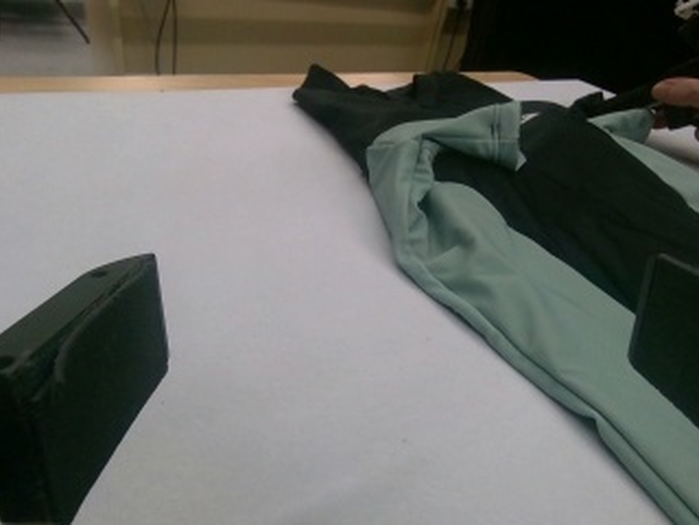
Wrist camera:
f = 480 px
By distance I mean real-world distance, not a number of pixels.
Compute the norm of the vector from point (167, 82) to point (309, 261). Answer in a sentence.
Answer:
The direct distance between point (167, 82) and point (309, 261) works out to 32.6 centimeters.
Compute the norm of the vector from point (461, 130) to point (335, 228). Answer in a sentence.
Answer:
The direct distance between point (461, 130) and point (335, 228) works out to 9.3 centimeters.
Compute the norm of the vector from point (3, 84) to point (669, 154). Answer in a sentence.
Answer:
The direct distance between point (3, 84) and point (669, 154) works out to 62.5 centimeters.
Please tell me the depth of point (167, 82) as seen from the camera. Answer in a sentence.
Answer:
The camera sees point (167, 82) at a depth of 45.9 centimeters.
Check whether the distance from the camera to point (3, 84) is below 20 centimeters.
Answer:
no
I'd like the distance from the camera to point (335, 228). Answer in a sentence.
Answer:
From the viewpoint of this photo, point (335, 228) is 26.2 centimeters away.
